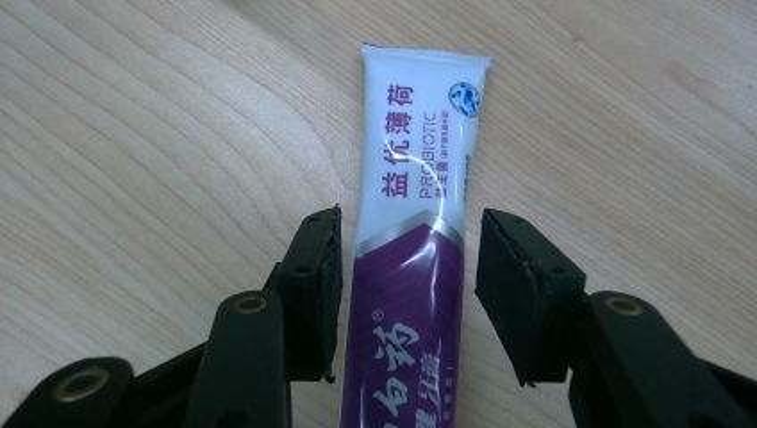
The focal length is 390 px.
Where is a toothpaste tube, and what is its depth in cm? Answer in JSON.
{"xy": [424, 84], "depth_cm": 12.8}
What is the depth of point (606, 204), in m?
0.136
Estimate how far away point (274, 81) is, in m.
0.143
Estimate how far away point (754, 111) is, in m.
0.141
